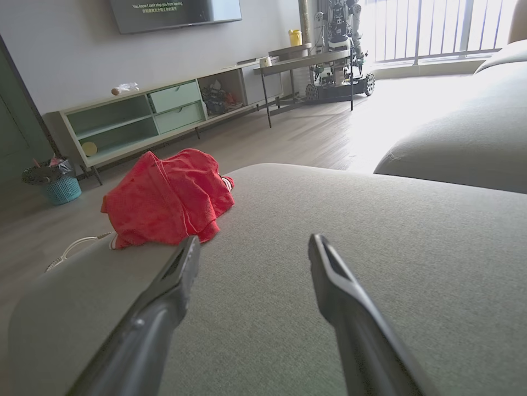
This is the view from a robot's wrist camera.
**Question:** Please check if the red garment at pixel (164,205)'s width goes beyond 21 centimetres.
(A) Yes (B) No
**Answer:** (B) No

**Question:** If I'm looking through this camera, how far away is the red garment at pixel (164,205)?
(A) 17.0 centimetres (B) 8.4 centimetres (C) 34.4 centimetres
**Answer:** (C) 34.4 centimetres

